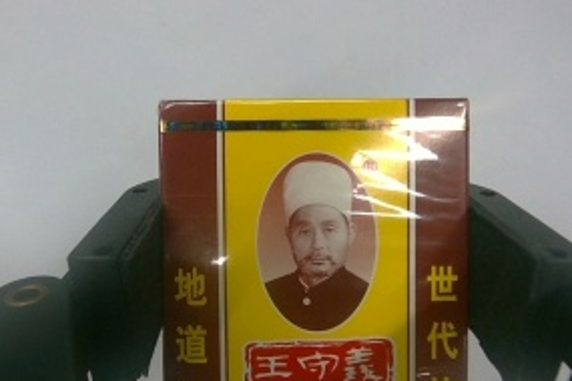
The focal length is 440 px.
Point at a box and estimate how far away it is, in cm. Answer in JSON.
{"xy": [316, 187], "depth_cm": 9.1}
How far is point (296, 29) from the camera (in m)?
0.204
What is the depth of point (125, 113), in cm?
18.9
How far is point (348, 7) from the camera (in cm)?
20.9
